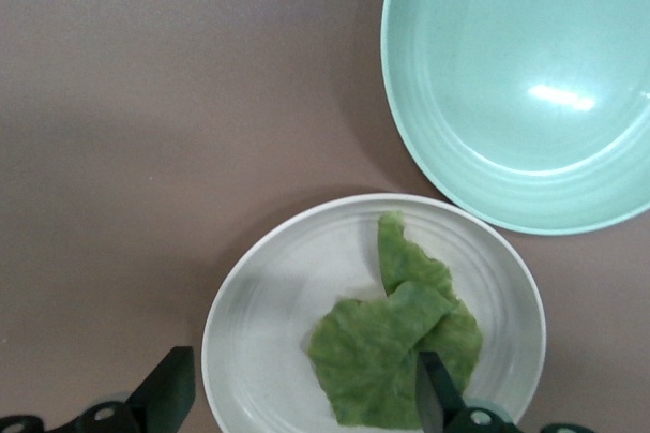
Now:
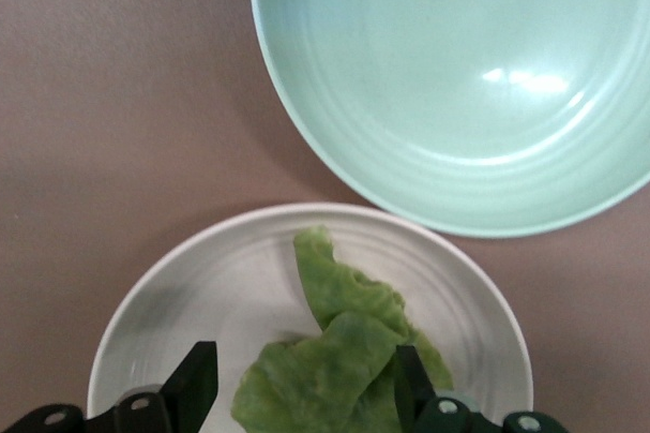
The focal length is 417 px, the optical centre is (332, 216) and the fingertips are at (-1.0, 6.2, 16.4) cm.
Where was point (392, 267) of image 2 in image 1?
[447, 248]
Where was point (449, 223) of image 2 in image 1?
[498, 218]
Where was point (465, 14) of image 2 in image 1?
[534, 54]
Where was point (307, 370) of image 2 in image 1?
[374, 323]
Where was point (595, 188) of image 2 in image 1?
[615, 204]
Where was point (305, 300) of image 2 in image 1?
[378, 267]
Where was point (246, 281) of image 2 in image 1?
[330, 247]
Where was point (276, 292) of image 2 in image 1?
[353, 259]
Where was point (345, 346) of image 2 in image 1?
[406, 307]
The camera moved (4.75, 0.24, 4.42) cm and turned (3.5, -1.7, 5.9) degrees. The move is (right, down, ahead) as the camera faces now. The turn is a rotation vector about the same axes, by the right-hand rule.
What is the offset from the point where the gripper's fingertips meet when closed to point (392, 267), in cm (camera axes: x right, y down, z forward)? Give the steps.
In image 1: (447, 248)
Lens distortion: small
Without the rotation = (447, 248) rotated by (-3.5, 1.7, -5.9) degrees = (465, 261)
Shift in x = 465 - 392 = 73 px
Pixels from centre = 465 - 332 = 133 px
Depth = (focal length * move right - pixels from centre * move ahead) / shift = (417 * 4.75 - 133 * 4.42) / 73 = (1980.75 - 587.86) / 73 = 1392.89 / 73 = 19.1 cm
Right of the camera = (x - centre x) * depth / focal length = (392 - 332) * 19.1 / 417 = 2.7 cm
Down from the camera = (y - centre y) * depth / focal length = (267 - 216) * 19.1 / 417 = 2.3 cm
From the fingertips = (right, down, depth) - fingertips = (2.7, 2.3, 19.1) - (-1.0, 6.2, 16.4) = (3.7, -3.9, 2.7) cm
If I closed now, would that point be between the fingertips? no
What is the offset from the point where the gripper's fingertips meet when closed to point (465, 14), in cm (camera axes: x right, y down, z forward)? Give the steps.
In image 1: (534, 54)
Lens distortion: small
Without the rotation = (534, 54) rotated by (-3.5, 1.7, -5.9) degrees = (528, 60)
Shift in x = 528 - 465 = 63 px
Pixels from centre = 528 - 332 = 196 px
Depth = (focal length * move right - pixels from centre * move ahead) / shift = (417 * 4.75 - 196 * 4.42) / 63 = (1980.75 - 866.32) / 63 = 1114.43 / 63 = 17.7 cm
Right of the camera = (x - centre x) * depth / focal length = (465 - 332) * 17.7 / 417 = 5.6 cm
Down from the camera = (y - centre y) * depth / focal length = (14 - 216) * 17.7 / 417 = -8.6 cm
From the fingertips = (right, down, depth) - fingertips = (5.6, -8.6, 17.7) - (-1.0, 6.2, 16.4) = (6.6, -14.8, 1.3) cm
If I closed now, would that point be between the fingertips? no
